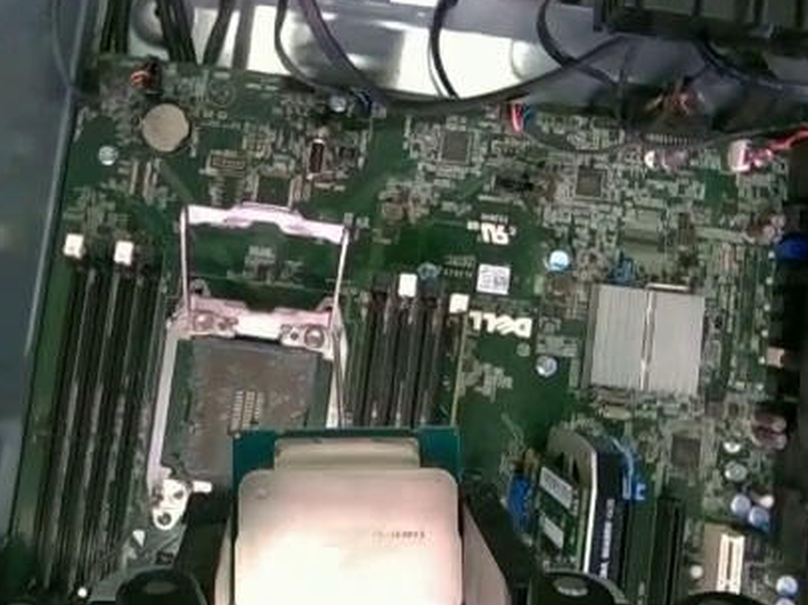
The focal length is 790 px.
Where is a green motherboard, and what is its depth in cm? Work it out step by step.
Pixel: (542, 295)
Edge pixels: (43, 326), (765, 350)
Apparent size = sqrt((765 - 43)^2 + (350 - 326)^2) = 722 px
True size: about 30.2 cm
Distance from the camera = focal length * true size / apparent size = 790 * 30.2 / 722 = 33.0 cm
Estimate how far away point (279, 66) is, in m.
0.354
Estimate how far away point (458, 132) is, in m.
0.337
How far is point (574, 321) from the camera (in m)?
0.329
